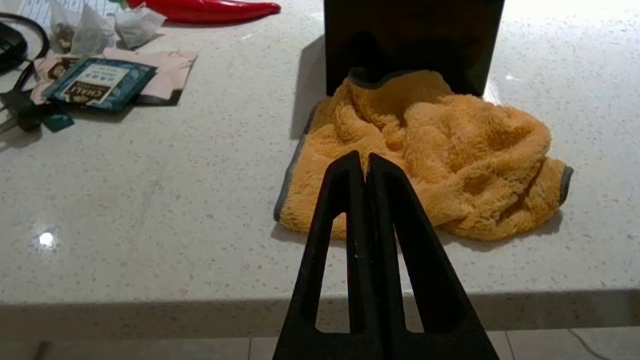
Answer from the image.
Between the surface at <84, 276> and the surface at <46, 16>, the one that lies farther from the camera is the surface at <46, 16>.
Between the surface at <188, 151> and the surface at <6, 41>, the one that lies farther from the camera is the surface at <6, 41>.
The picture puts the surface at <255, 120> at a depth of 0.42 meters.
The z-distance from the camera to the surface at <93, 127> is 0.42 meters.
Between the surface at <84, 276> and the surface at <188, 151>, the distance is 0.12 meters.
